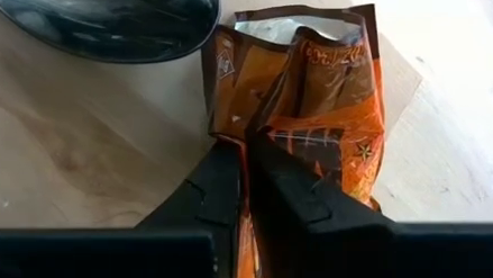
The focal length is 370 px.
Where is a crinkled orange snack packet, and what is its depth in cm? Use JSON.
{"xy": [292, 66], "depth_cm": 9.7}
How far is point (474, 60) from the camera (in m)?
0.153
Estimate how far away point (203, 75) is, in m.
0.107
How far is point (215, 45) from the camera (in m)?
0.101
